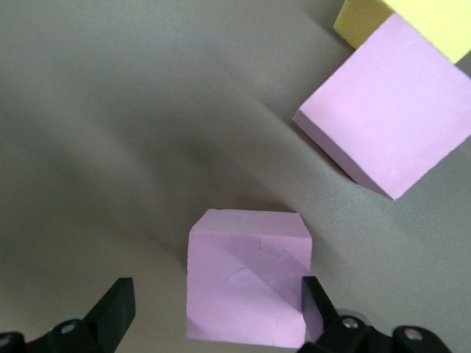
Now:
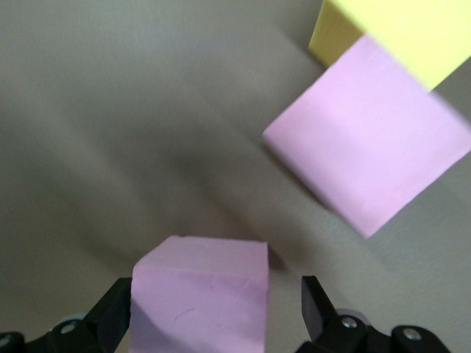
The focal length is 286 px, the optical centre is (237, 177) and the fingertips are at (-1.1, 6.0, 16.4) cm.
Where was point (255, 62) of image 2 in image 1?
[281, 44]
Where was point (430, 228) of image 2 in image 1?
[449, 195]
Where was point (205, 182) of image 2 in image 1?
[237, 159]
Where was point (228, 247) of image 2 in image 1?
[263, 217]
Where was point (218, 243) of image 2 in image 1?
[252, 215]
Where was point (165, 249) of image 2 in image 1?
[210, 219]
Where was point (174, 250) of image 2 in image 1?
[218, 219]
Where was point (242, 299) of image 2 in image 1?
[289, 258]
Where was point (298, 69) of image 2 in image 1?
[323, 49]
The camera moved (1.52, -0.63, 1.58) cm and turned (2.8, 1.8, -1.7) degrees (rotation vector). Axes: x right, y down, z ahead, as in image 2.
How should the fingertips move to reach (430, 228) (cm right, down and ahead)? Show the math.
Match in image 1: (449, 195)
Lens distortion: small, but the point shifts too little to triangulate reliably
Depth ~ 17.0 cm
Right of the camera = (x - centre x) * depth / focal length = (430 - 237) * 17.0 / 286 = 11.5 cm
Down from the camera = (y - centre y) * depth / focal length = (228 - 177) * 17.0 / 286 = 3.0 cm
From the fingertips = (right, down, depth) - fingertips = (11.5, 3.0, 17.0) - (-1.1, 6.0, 16.4) = (12.6, -3.0, 0.6) cm
If I closed now, would that point be between the fingertips? no
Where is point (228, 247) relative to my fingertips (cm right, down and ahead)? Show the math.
Match in image 1: (263, 217)
Lens distortion: small
Without the rotation = (263, 217) rotated by (-2.8, -1.8, 1.7) degrees = (253, 232)
Disparity in x = 253 - 228 = 25 px
Pixels from centre = 253 - 237 = 16 px
Depth = (focal length * move right - pixels from centre * move ahead) / disparity = (286 * 1.52 - 16 * 1.58) / 25 = (434.72 - 25.28) / 25 = 409.44 / 25 = 16.4 cm
Right of the camera = (x - centre x) * depth / focal length = (228 - 237) * 16.4 / 286 = -0.5 cm
Down from the camera = (y - centre y) * depth / focal length = (247 - 177) * 16.4 / 286 = 4.0 cm
From the fingertips = (right, down, depth) - fingertips = (-0.5, 4.0, 16.4) - (-1.1, 6.0, 16.4) = (0.6, -2.0, 0.0) cm
If I closed now, would that point be between the fingertips? no
